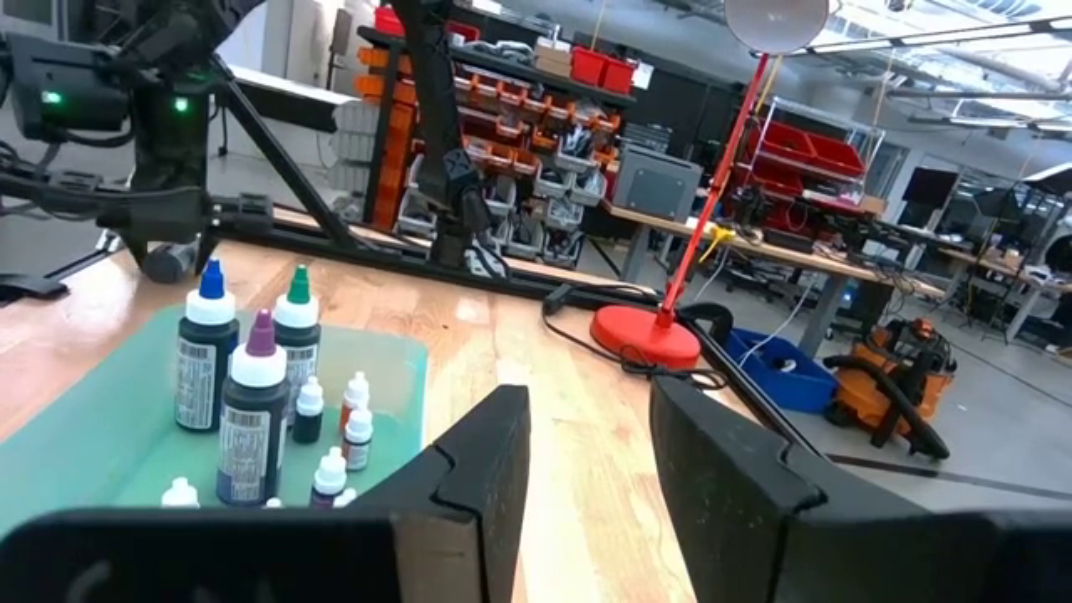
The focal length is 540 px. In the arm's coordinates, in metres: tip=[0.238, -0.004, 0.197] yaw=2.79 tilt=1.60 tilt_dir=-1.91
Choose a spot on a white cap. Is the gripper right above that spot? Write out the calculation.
White cap: pixel (185, 491)
Going straight down, the gripper lands: below the image
Error right in the image: about -0.151 m
Error up in the image: about 0.121 m
Image right, in the arm's axes = (cos(yaw), sin(yaw)) = (cos(2.79), sin(2.79)) = (-0.939, 0.344)
Image up, in the arm's axes = (-sin(yaw), cos(yaw)) = (-0.344, -0.939)
Move = error right * image right + error up * image up = -0.151 * (-0.939, 0.344) + 0.121 * (-0.344, -0.939) = (0.100, -0.166) m
New position = tip + move = (0.238, -0.004) + (0.100, -0.166) = (0.338, -0.170) m
Length of the move = sqrt(0.100^2 + (-0.166)^2) = 0.194 m
Lined up (within 0.02 m)? 0.194 >= 0.02, so no
